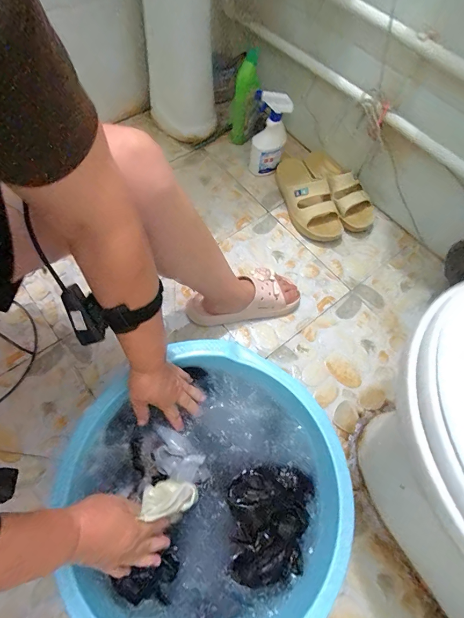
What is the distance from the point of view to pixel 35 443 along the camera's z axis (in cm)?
60.4

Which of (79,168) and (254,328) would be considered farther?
(254,328)

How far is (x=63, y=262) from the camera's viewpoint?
766 mm

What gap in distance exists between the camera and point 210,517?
48.0 centimetres

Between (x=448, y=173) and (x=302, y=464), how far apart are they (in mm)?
665

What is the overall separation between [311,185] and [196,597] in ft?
2.79

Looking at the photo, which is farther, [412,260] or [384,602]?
[412,260]

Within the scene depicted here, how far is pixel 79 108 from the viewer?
0.815ft

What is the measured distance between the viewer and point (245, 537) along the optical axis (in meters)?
0.47

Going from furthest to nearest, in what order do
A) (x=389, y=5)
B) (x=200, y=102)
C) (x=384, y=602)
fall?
(x=200, y=102), (x=389, y=5), (x=384, y=602)

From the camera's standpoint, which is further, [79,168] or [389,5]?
[389,5]

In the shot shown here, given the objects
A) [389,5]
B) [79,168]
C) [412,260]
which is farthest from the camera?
[412,260]

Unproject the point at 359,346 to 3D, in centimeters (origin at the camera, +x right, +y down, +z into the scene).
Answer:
(28.6, 8.4, 74.2)

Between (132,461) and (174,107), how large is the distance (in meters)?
0.93

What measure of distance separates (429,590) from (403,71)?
0.96m

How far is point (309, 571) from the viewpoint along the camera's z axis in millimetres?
466

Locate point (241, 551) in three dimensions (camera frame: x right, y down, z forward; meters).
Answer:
(0.013, 0.342, 0.467)

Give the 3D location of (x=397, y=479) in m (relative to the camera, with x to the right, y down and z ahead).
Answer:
(0.296, 0.305, 0.590)

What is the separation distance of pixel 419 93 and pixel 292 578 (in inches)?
35.19

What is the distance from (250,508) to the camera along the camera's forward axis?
492 mm

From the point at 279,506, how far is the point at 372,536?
220mm

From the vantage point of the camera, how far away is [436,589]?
0.54 m

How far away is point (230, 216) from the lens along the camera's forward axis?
87.7 centimetres
